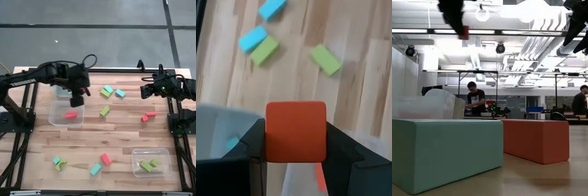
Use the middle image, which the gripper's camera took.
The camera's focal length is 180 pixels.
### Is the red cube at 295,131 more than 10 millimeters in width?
yes

